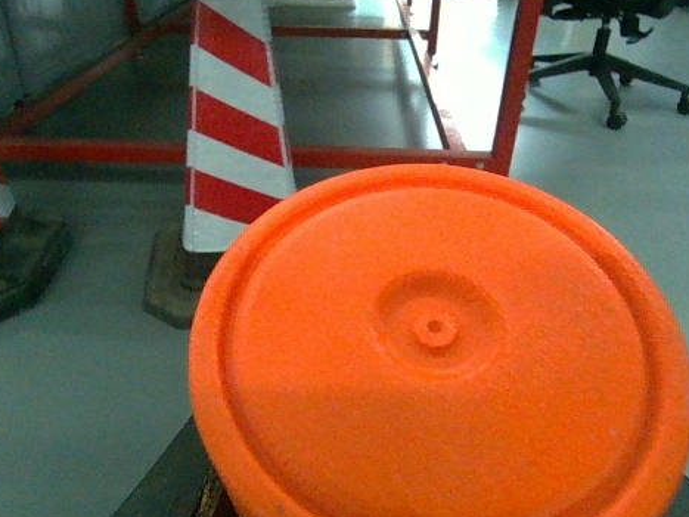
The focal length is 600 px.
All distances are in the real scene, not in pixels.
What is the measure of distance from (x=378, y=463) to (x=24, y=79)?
2.053 m

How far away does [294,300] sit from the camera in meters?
0.064

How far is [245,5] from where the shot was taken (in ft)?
2.944

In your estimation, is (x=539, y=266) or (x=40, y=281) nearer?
(x=539, y=266)

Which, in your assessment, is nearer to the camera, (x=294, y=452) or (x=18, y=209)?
(x=294, y=452)

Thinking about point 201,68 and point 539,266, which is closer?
point 539,266

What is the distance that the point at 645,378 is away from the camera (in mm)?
62

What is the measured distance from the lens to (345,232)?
0.067 m

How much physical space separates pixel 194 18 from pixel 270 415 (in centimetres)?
95.6

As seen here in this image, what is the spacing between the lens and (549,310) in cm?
6.4

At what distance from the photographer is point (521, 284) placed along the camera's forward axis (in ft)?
0.213

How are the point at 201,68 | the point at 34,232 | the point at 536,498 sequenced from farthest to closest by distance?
the point at 34,232 > the point at 201,68 > the point at 536,498

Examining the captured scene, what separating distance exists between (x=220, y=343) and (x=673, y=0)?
2174 millimetres

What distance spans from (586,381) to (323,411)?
2.8cm

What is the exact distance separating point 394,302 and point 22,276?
1.135 metres

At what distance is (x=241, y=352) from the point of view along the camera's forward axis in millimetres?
63

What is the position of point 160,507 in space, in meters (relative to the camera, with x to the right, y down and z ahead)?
(-0.021, 0.028, 0.068)

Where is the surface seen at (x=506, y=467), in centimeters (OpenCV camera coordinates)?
(1.7, 2.2, 6.1)

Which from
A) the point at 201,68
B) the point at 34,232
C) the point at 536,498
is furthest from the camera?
the point at 34,232

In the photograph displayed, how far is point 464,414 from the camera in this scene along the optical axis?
6.3 cm

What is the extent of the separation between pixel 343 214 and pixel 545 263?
2.3 centimetres

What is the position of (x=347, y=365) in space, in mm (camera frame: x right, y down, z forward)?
(0, 11, 63)

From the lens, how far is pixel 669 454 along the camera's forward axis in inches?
2.35
